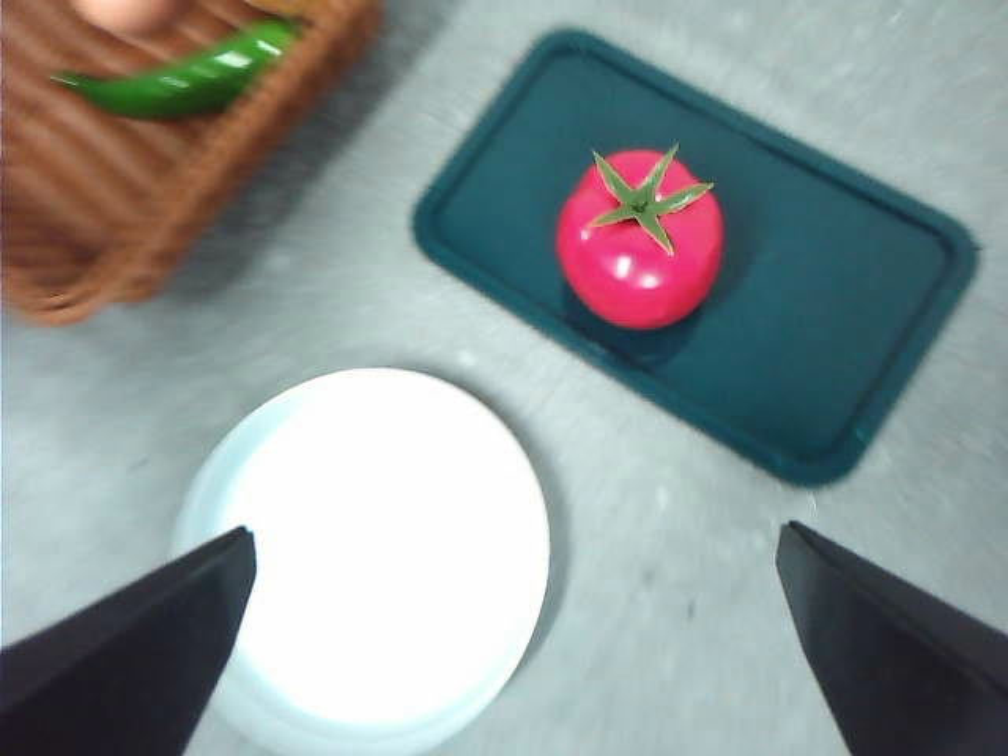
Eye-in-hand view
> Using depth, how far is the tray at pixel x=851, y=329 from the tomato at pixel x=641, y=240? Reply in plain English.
The distance of the tray from the tomato is about 12.9 centimetres.
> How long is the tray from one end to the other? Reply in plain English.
The actual length of the tray is close to 26.9 centimetres.
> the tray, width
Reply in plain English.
The estimated width of the tray is 16.3 centimetres.
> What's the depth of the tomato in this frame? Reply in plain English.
The distance between the camera and the tomato comes out to 31.4 centimetres.
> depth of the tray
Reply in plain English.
From the viewpoint of this photo, the tray is 36.1 centimetres away.
